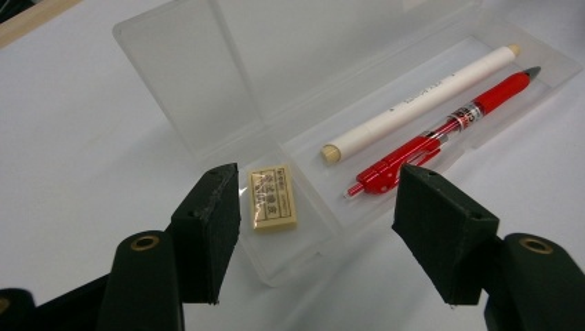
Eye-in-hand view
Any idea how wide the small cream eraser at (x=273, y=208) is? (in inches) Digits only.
0.9
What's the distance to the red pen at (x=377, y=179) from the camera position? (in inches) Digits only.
6.1
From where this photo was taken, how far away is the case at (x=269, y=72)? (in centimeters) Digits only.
15.5
